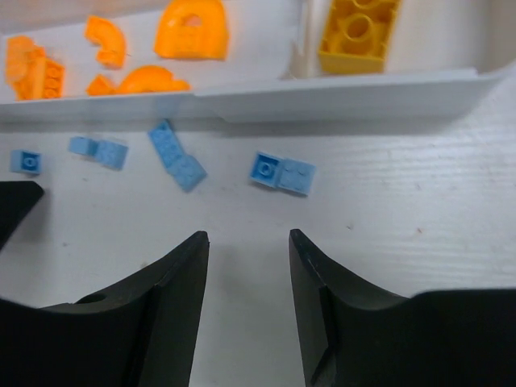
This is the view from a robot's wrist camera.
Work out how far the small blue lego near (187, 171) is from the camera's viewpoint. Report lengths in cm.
18.6
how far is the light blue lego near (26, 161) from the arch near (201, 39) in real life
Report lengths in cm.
15.7
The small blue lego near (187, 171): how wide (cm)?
1.7
